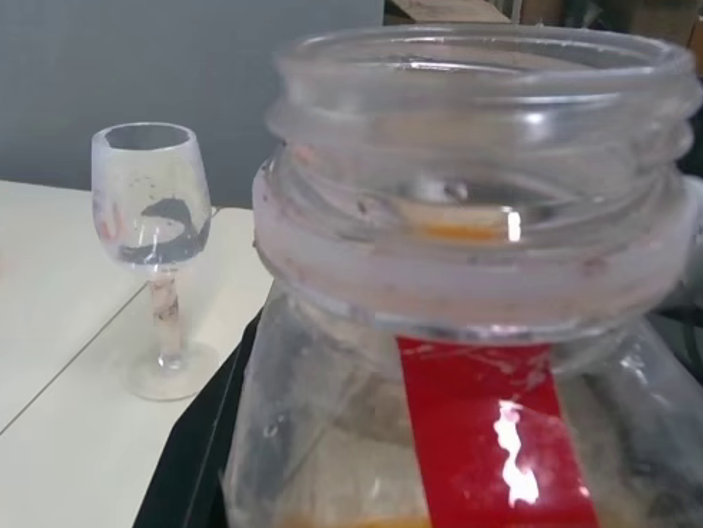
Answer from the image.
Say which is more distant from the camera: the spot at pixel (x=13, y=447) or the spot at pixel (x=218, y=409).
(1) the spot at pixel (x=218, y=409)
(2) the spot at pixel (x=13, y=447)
2
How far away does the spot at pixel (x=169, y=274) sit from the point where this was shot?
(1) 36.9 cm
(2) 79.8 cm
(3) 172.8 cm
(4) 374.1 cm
1
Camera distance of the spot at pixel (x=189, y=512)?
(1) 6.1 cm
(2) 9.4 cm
1
